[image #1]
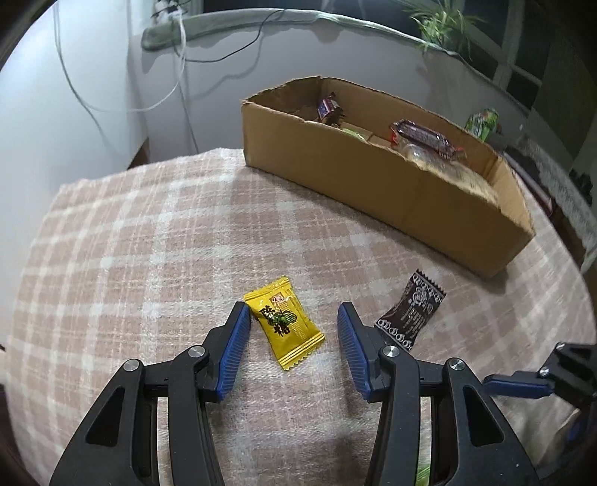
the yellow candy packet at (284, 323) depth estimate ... 118 mm
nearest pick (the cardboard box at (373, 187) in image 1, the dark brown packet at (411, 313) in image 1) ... the dark brown packet
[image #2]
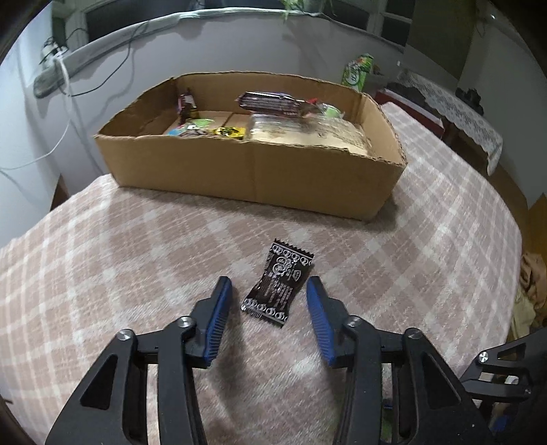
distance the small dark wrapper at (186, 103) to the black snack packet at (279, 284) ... 218 mm
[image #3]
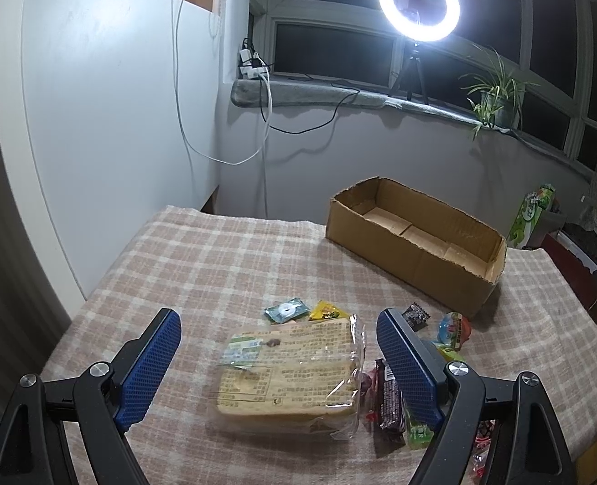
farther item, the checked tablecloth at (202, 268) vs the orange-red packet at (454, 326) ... the checked tablecloth
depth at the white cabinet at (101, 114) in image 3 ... 256 mm
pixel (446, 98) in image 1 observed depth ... 532 mm
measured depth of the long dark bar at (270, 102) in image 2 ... 164 mm
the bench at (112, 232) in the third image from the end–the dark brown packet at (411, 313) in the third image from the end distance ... 231 mm
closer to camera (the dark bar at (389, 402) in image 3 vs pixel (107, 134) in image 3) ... the dark bar at (389, 402) in image 3
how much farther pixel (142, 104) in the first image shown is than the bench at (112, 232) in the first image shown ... 278 mm
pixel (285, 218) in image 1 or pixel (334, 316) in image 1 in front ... pixel (334, 316) in image 1
